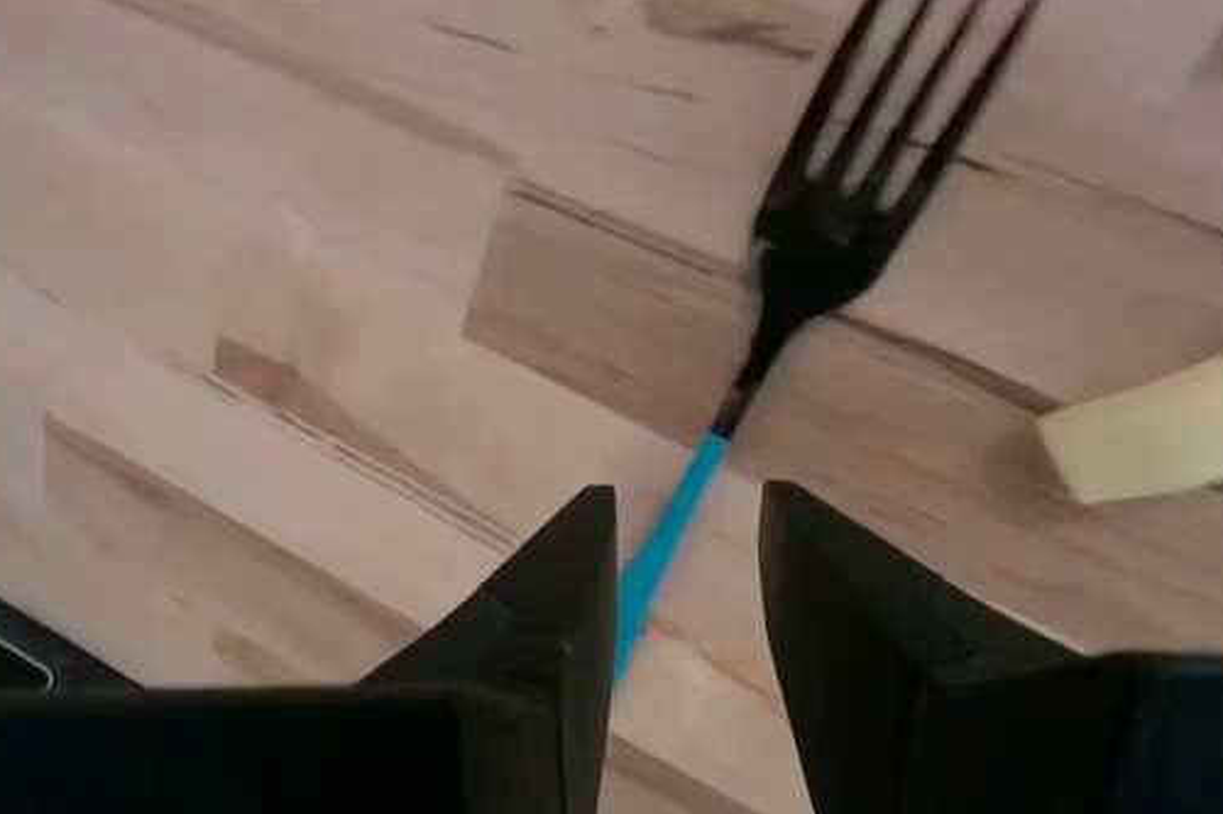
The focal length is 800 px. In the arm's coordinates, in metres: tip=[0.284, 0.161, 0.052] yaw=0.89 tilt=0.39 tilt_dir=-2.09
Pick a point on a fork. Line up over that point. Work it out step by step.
Fork: pixel (818, 235)
Spot straight below the gripper: (772, 359)
Error right in the image ≈ 0.007 m
Error up in the image ≈ 0.025 m
Image right, in the arm's axes = (cos(yaw), sin(yaw)) = (cos(0.89), sin(0.89)) = (0.629, 0.777)
Image up, in the arm's axes = (-sin(yaw), cos(yaw)) = (-0.777, 0.629)
Move = error right · image right + error up · image up = 0.007 · (0.629, 0.777) + 0.025 · (-0.777, 0.629) = (-0.015, 0.021) m
New position = tip + move = (0.284, 0.161) + (-0.015, 0.021) = (0.269, 0.182) m
Distance to move = √((-0.015)² + 0.021²) = 0.026 m
Lined up before the move (within 0.02 m)? 0.026 ≥ 0.02, so no
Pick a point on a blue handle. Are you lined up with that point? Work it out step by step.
Blue handle: pixel (673, 536)
Spot straight below the gripper: (772, 359)
Error right in the image ≈ -0.018 m
Error up in the image ≈ -0.046 m
Image right, in the arm's axes = (cos(yaw), sin(yaw)) = (cos(0.89), sin(0.89)) = (0.629, 0.777)
Image up, in the arm's axes = (-sin(yaw), cos(yaw)) = (-0.777, 0.629)
Move = error right · image right + error up · image up = -0.018 · (0.629, 0.777) + (-0.046) · (-0.777, 0.629) = (0.024, -0.043) m
New position = tip + move = (0.284, 0.161) + (0.024, -0.043) = (0.308, 0.118) m
Distance to move = √(0.024² + (-0.043)²) = 0.049 m
Lined up (within 0.02 m)? 0.049 ≥ 0.02, so no
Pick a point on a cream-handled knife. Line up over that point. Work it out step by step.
Cream-handled knife: pixel (1219, 402)
Spot straight below the gripper: (772, 359)
Error right in the image ≈ 0.075 m
Error up in the image ≈ 0.004 m
Image right, in the arm's axes = (cos(yaw), sin(yaw)) = (cos(0.89), sin(0.89)) = (0.629, 0.777)
Image up, in the arm's axes = (-sin(yaw), cos(yaw)) = (-0.777, 0.629)
Move = error right · image right + error up · image up = 0.075 · (0.629, 0.777) + 0.004 · (-0.777, 0.629) = (0.044, 0.061) m
New position = tip + move = (0.284, 0.161) + (0.044, 0.061) = (0.328, 0.222) m
Distance to move = √(0.044² + 0.061²) = 0.075 m
Lined up before the move (within 0.02 m)? 0.075 ≥ 0.02, so no
